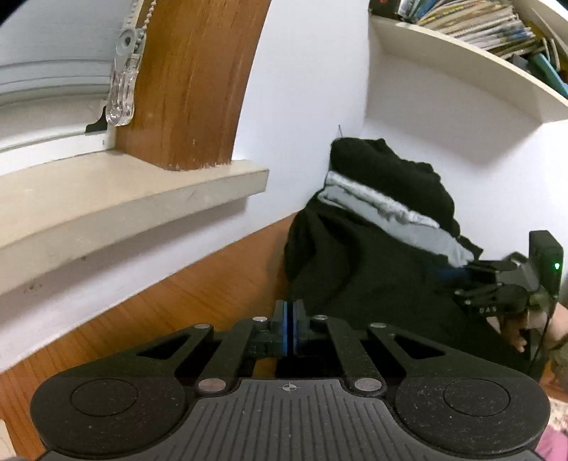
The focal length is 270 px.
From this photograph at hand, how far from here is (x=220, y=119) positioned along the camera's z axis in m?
0.212

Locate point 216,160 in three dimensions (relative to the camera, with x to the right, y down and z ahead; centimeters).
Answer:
(-6.7, -7.8, 23.4)

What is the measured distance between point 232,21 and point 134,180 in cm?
15.2

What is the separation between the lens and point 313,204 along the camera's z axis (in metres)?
0.525

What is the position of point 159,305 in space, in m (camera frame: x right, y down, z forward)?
(-0.119, 0.057, 0.221)

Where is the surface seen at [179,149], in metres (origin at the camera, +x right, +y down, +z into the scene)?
(-0.089, -0.077, 0.195)

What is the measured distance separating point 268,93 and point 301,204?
0.886 feet

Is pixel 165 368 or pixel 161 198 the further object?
pixel 161 198

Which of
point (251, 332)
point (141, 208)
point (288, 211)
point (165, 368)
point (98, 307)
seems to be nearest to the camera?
point (165, 368)

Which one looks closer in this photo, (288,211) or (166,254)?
(166,254)

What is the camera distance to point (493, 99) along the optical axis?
1.637 ft

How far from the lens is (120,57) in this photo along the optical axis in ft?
0.492

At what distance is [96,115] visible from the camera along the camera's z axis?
0.189 metres

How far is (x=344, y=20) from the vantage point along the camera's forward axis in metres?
0.337

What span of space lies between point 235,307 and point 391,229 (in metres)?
0.358

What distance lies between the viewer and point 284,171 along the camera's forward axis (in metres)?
0.398

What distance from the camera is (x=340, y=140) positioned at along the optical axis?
53.7cm

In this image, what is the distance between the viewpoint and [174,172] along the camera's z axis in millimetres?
197

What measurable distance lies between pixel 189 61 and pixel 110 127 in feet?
0.402

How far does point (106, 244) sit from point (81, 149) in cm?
14.4

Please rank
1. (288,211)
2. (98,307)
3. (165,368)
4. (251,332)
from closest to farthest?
1. (165,368)
2. (251,332)
3. (98,307)
4. (288,211)

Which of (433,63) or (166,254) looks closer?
(166,254)

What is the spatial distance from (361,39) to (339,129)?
21.9cm
